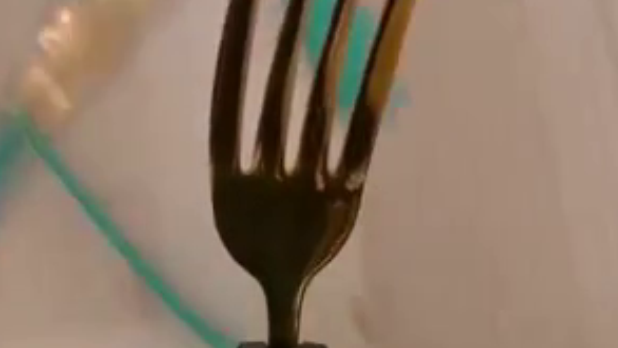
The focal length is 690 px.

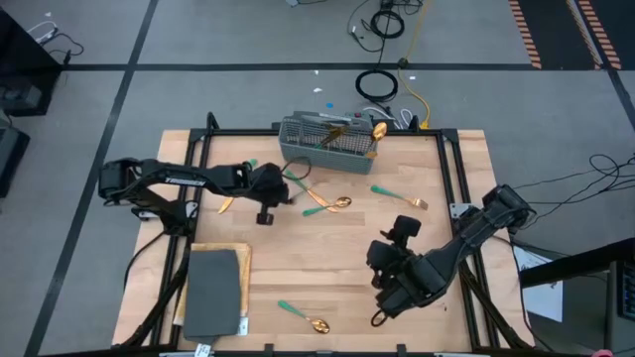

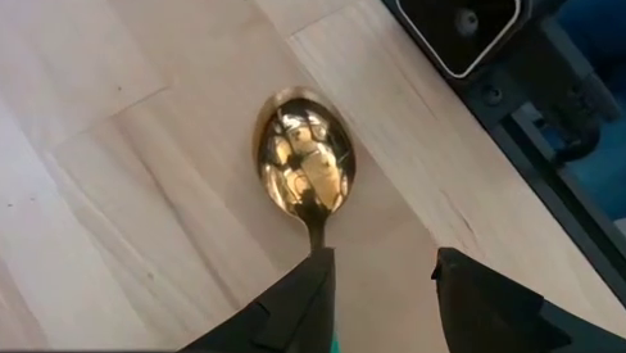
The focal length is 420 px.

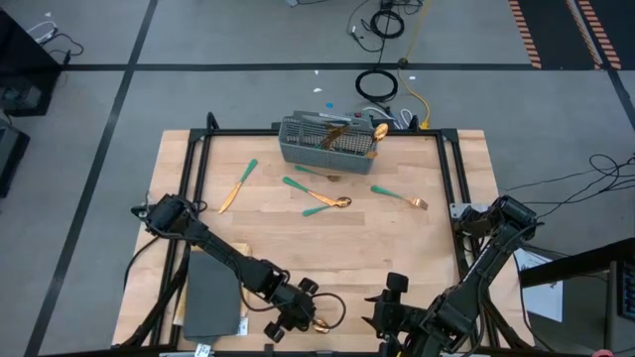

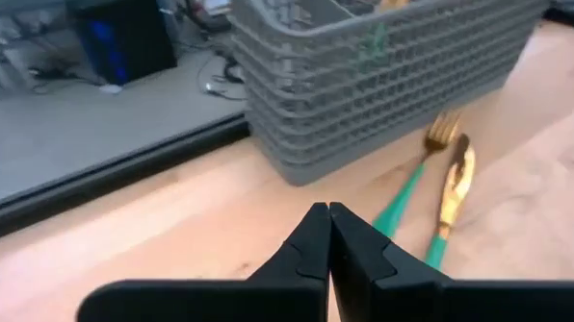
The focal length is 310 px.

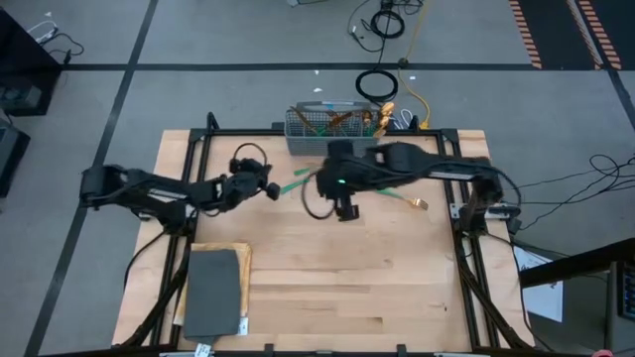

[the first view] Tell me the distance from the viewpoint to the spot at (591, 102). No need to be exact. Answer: The depth is 7in.
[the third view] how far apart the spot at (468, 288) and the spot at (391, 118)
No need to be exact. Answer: It's about 3in.
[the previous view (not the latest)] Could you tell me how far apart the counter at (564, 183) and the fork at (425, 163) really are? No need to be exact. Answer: Straight line: 5in.
